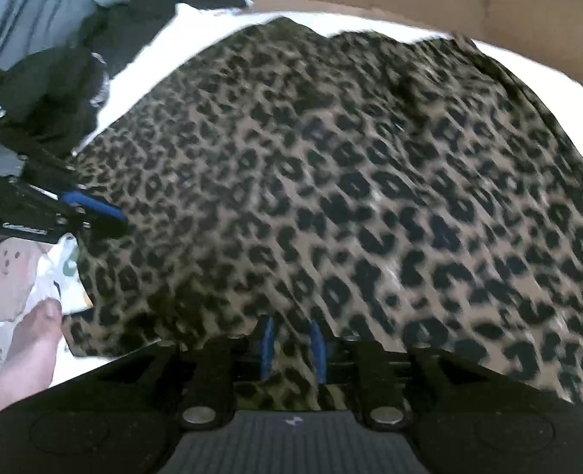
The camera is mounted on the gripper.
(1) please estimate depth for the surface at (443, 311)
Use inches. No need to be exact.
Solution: Approximately 7 in.
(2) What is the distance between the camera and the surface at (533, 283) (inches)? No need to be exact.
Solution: 7 in, roughly.
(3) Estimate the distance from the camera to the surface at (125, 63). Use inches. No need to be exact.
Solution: That's 19 in.
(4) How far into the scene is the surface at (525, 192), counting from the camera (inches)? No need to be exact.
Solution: I'd estimate 8 in.
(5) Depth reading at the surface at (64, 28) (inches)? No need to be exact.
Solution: 18 in, roughly.
